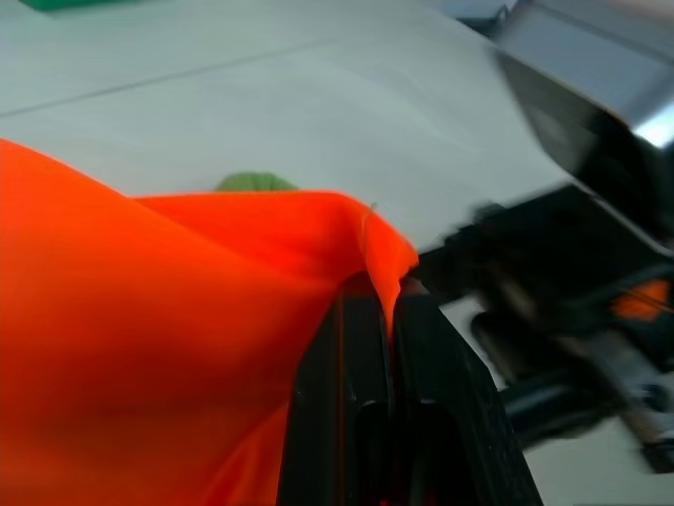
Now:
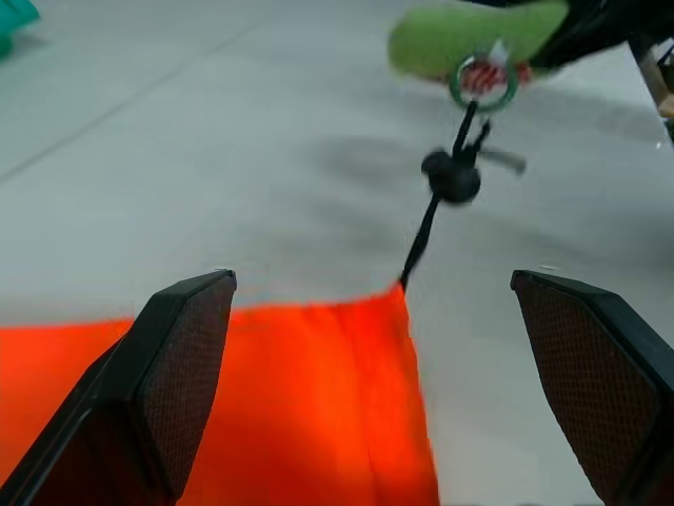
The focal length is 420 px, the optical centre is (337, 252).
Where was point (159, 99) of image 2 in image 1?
[246, 74]
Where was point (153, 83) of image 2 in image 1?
[245, 59]
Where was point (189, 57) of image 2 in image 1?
[284, 47]
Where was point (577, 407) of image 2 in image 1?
on the gripper
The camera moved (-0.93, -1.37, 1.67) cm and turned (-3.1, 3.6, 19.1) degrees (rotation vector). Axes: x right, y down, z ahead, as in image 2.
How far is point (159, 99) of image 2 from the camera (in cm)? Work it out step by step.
Same point in image 1: (246, 74)
Lens distortion: small
Corrected for the turn = (246, 74) rotated by (3.1, -3.6, -19.1) degrees = (156, 89)
Disparity in y = 89 - 99 = -10 px
Pixels from centre = 89 - 252 = -163 px
Depth = (focal length × move down - pixels from centre × move ahead) / disparity = (420 × (-1.37) - (-163) × 1.67) / (-10) = (-575.4 - (-272.21)) / (-10) = -303.19 / (-10) = 30.3 cm
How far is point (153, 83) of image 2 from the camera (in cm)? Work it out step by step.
Same point in image 1: (245, 59)
Lens distortion: small
Corrected for the turn = (245, 59) rotated by (3.1, -3.6, -19.1) degrees = (150, 74)
Disparity in y = 74 - 83 = -9 px, too small to triangulate
Estimated depth ≈ 31.6 cm
